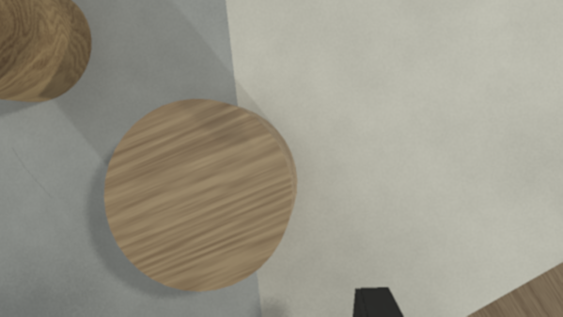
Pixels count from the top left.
I need the approach-axis distance from the fingertips to the cylinder near (200,194). Tell me briefly.
It's 46 mm.
remaining fingertip advance to the cylinder near (17,34)? Tell me briefly.
Close to 62 mm.
Which one is closer to the fingertips here, the surface at (223,15) or the surface at (232,147)? Tell me briefly.
The answer is the surface at (232,147).
Tell me whether the cylinder near (200,194) sits left of the fingers.
no
